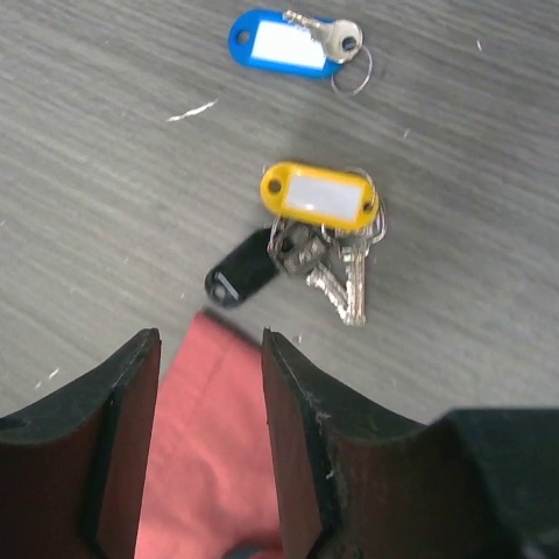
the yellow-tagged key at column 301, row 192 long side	1.9 inches.
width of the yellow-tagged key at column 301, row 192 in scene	0.9 inches.
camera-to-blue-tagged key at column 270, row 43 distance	7.1 inches.
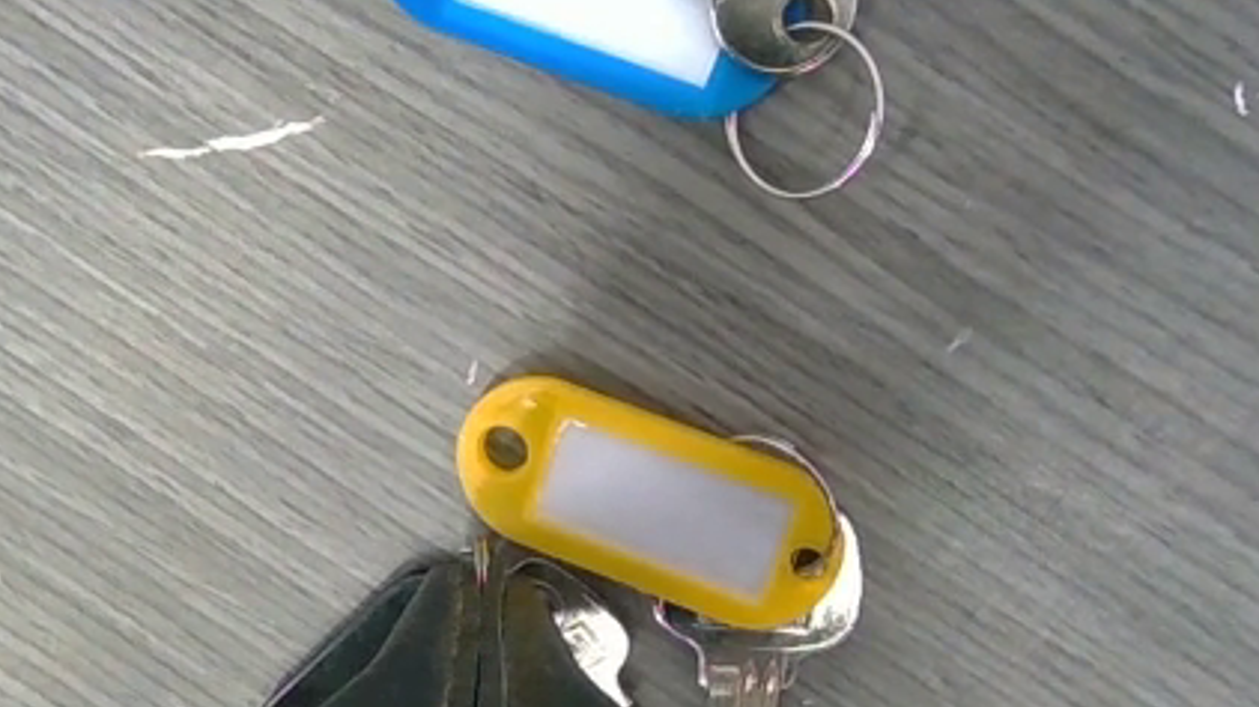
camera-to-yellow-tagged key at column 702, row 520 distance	5.5 inches.
